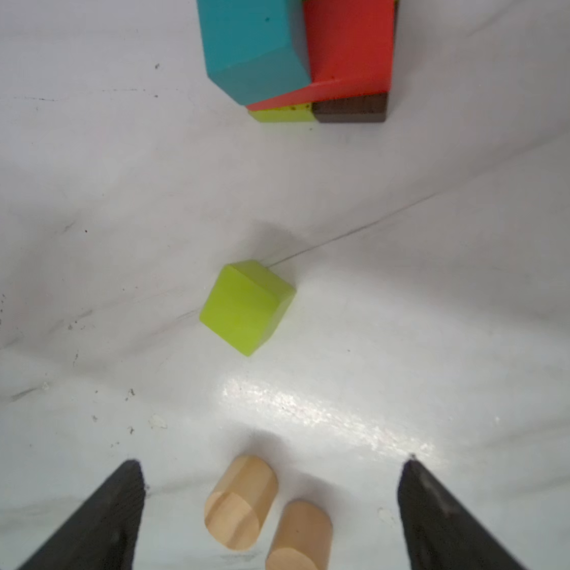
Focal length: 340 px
**Which direction should a lid resting on the teal block at (252, 29) be shifted in the image to cover the red block at (347, 23) instead, right or left?**
right

**Which direction would be a mistaken instruction for sliding from the teal block at (252, 29) over to the red block at (347, 23) in this image, left or right?**
left

**Rotating the picture 90 degrees counterclockwise, which would sit farther right, the red block at (347, 23) or the yellow-green block at (299, 112)?**
the yellow-green block

